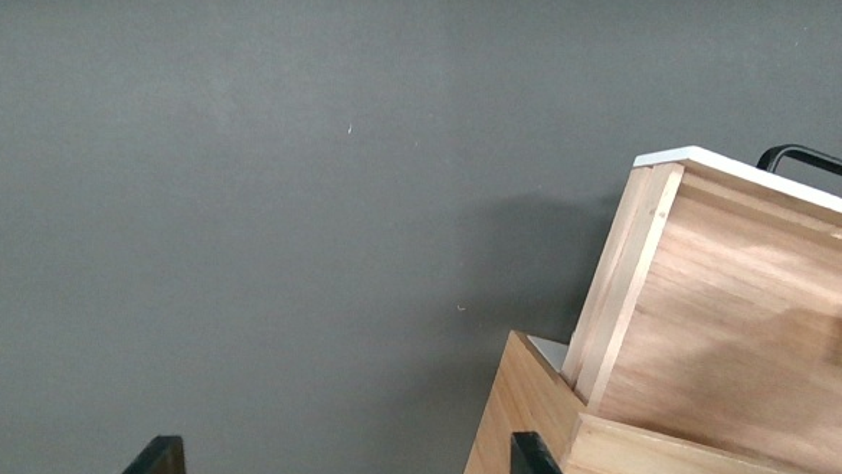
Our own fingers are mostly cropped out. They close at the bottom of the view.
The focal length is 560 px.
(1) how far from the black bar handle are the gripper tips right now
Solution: 40.6 cm
